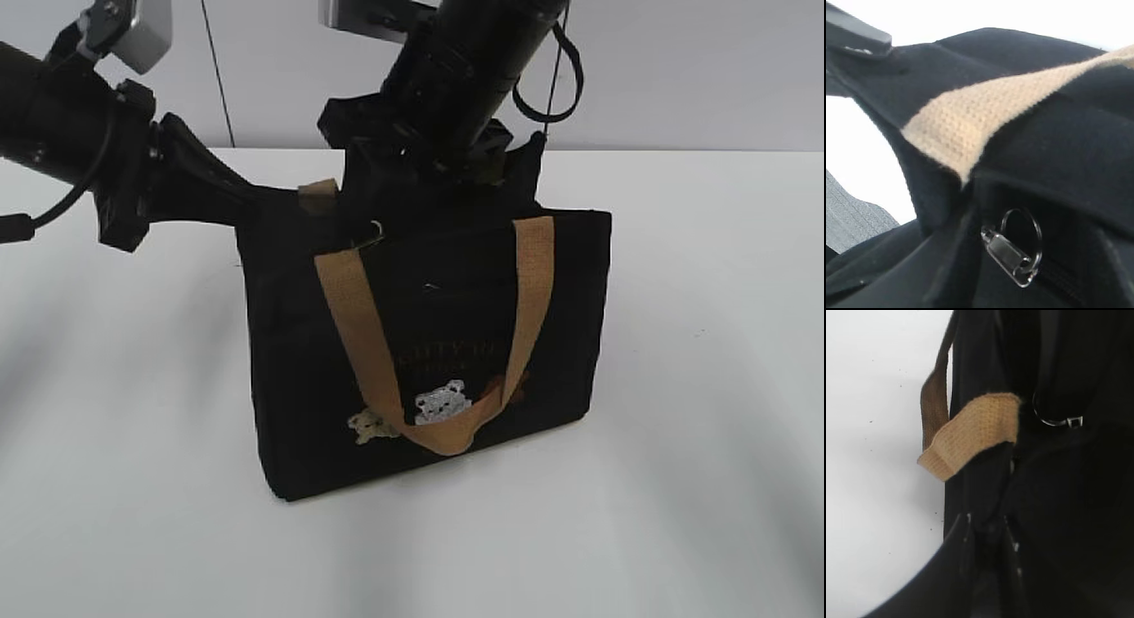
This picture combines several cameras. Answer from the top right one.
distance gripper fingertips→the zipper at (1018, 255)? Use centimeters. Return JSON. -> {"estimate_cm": 1.3}
